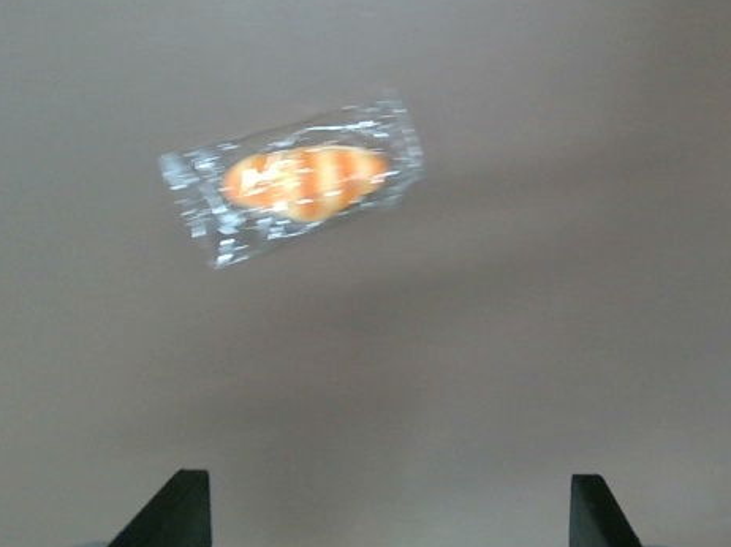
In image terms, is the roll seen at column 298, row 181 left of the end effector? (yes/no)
yes

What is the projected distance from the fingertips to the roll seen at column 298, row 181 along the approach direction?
12.9 in or so.

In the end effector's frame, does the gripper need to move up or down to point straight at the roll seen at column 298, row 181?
Go up.

